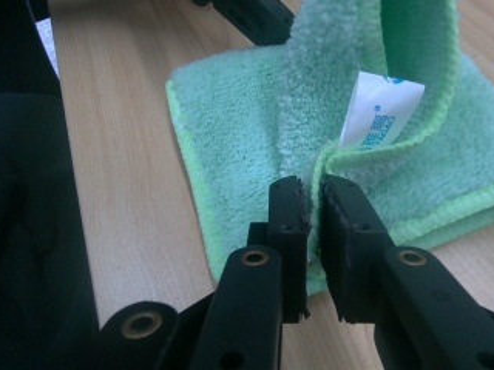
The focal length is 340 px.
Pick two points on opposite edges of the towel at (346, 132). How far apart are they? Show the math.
Real span ≈ 13.2 cm
Edges: (194, 191), (485, 79)
Apparent span = √((485 − 194)² + (191 − 79)²) = 312 px
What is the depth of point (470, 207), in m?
0.11
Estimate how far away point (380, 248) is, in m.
0.07
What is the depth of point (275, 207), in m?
0.09
